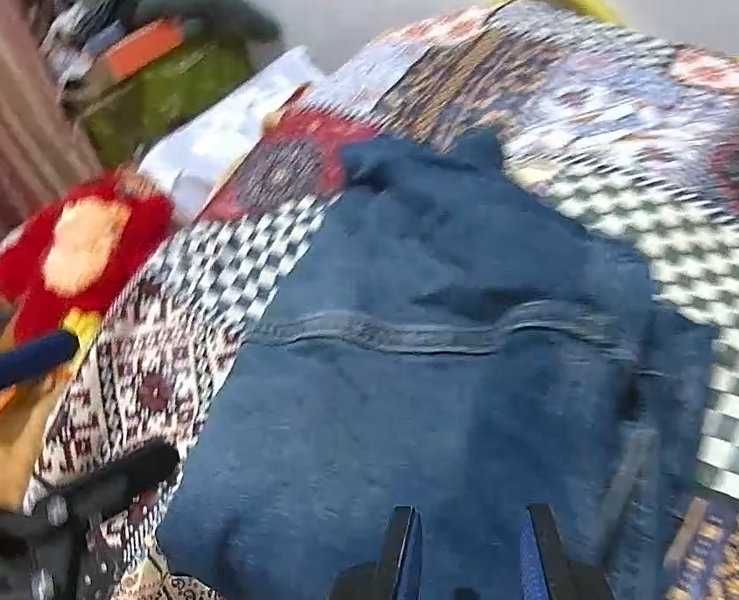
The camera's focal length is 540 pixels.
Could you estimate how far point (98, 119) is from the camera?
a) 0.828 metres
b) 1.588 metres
b)

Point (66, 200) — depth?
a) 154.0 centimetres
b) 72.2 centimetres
b)

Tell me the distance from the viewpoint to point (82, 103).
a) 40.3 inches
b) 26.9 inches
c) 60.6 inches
c)

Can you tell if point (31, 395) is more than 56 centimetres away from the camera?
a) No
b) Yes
a)

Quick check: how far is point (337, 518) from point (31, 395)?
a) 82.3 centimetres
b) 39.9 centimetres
b)

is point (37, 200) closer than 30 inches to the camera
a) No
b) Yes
a)

